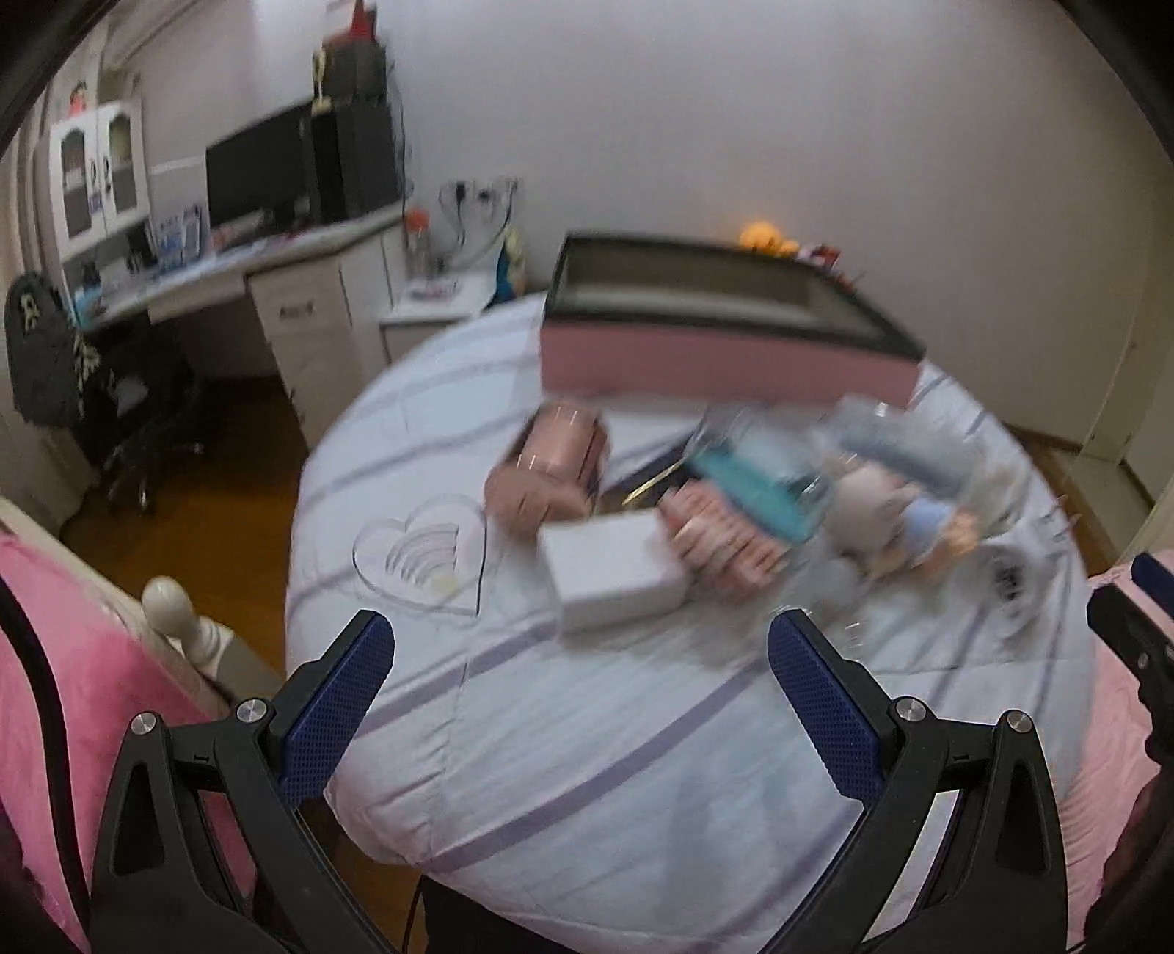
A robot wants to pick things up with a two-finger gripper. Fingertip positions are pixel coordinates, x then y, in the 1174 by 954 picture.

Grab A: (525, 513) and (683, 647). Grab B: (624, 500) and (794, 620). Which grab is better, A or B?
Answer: B

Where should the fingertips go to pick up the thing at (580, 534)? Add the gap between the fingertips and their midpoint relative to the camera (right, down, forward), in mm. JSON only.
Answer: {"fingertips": [[489, 592], [645, 492]], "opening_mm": 79, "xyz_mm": [0, 21, 175]}

